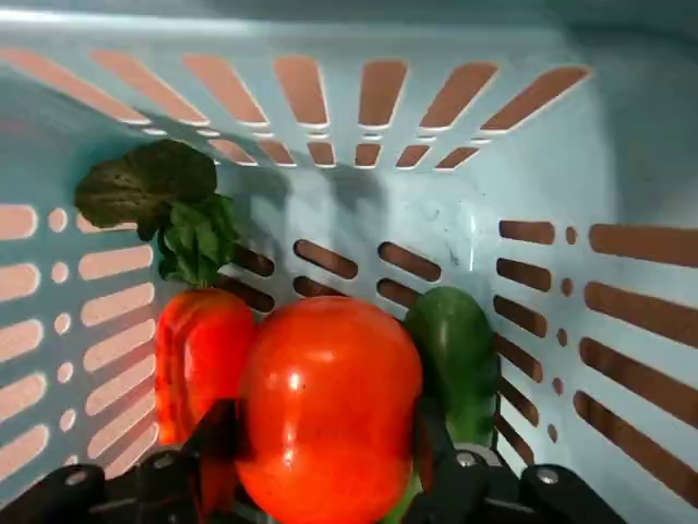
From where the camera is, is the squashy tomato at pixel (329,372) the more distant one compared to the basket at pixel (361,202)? no
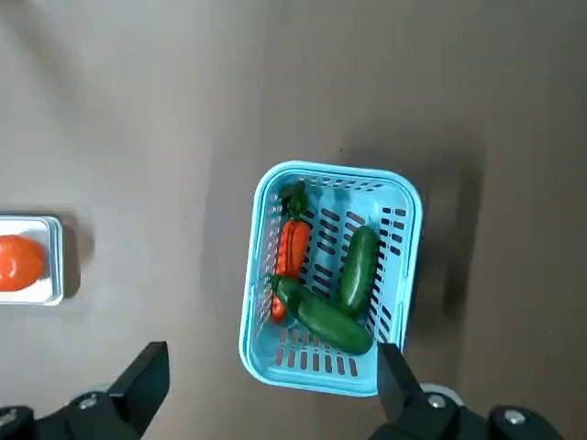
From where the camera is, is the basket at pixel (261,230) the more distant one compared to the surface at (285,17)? no
